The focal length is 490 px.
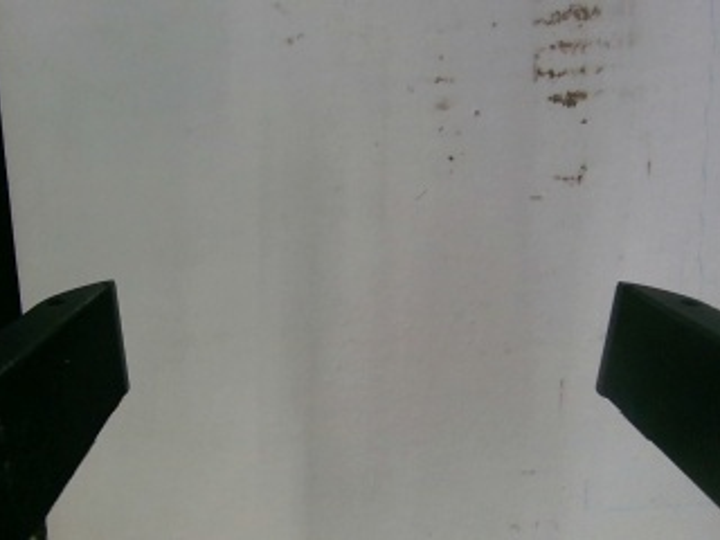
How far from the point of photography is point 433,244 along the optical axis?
215mm

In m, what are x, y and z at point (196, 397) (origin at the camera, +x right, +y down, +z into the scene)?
(-0.072, 0.056, 0.209)

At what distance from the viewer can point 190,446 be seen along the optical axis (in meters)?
0.211

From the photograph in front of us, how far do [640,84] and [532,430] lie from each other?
158 mm

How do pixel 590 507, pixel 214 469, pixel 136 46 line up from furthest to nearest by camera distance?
pixel 590 507 > pixel 214 469 > pixel 136 46

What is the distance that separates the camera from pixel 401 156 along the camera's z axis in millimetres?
209

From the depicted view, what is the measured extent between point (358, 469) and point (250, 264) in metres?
0.105

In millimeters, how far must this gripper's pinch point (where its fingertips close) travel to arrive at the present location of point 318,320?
102

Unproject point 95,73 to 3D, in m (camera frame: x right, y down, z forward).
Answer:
(-0.108, -0.080, 0.189)

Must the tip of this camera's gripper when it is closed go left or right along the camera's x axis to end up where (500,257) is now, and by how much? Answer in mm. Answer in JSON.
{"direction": "right", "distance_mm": 62}

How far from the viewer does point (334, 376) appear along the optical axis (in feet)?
0.708

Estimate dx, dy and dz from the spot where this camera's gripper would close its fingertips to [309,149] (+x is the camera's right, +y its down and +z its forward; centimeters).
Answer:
(-2.0, -5.7, 9.1)

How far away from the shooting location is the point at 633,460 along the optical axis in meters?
0.238

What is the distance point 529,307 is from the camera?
223mm

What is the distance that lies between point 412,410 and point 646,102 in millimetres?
167

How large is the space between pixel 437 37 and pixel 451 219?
7.6 cm

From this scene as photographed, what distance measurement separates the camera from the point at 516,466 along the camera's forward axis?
0.759 ft

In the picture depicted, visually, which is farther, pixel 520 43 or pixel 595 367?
pixel 595 367

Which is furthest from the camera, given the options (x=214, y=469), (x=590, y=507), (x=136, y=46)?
(x=590, y=507)

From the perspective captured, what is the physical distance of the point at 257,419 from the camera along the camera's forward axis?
21.4cm

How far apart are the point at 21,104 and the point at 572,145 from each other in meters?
0.231

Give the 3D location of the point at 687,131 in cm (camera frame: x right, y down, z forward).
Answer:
(14.0, -6.0, 22.3)

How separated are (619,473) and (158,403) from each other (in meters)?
0.214

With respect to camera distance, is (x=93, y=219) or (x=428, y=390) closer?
(x=93, y=219)

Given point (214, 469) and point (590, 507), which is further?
point (590, 507)

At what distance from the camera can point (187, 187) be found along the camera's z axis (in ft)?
0.653

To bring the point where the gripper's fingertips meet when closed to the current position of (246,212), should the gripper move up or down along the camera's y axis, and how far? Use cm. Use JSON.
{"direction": "up", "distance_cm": 3.1}
